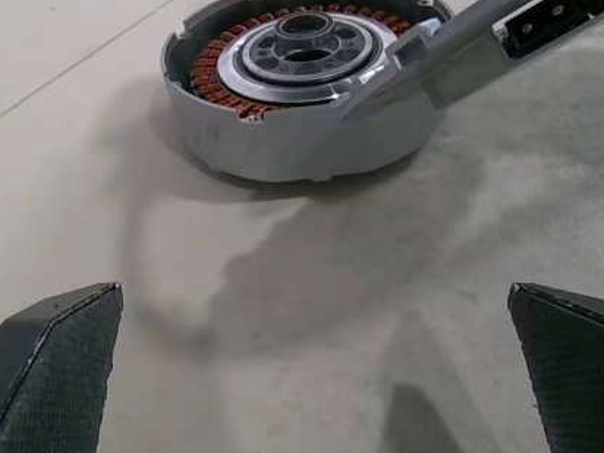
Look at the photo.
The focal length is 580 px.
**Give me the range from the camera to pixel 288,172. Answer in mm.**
176

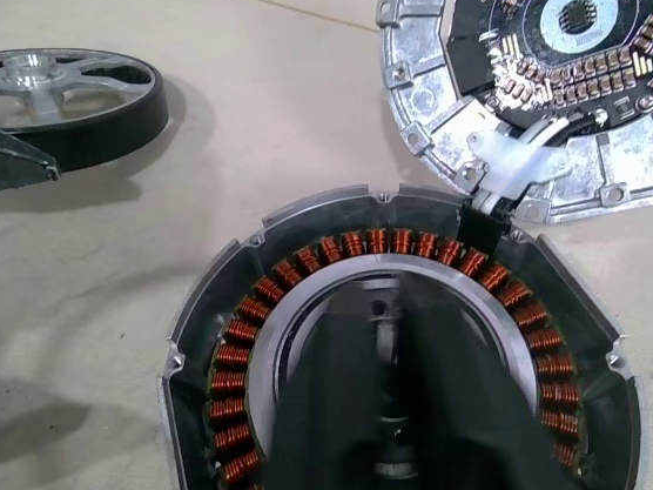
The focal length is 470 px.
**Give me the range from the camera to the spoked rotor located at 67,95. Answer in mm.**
216

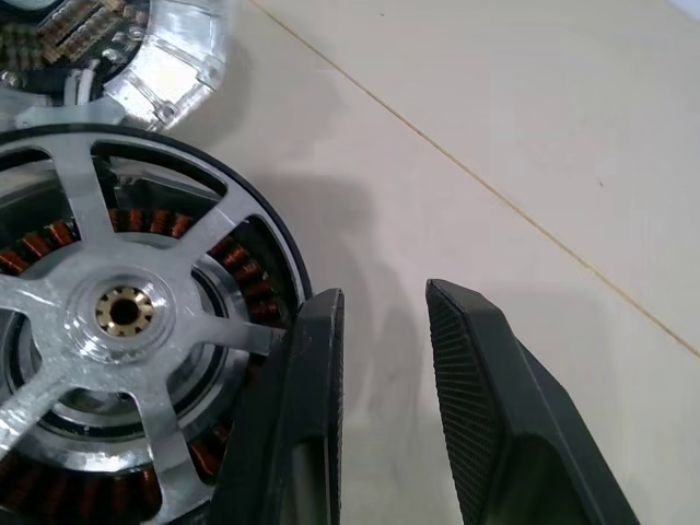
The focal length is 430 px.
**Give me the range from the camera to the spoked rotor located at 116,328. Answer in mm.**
87

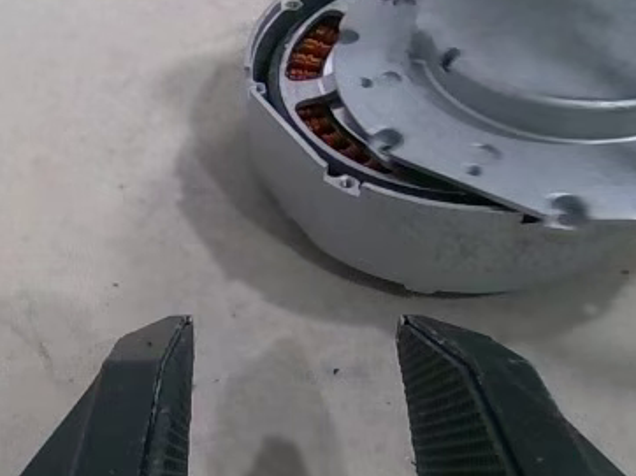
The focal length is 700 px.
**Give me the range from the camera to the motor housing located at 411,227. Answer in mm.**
124

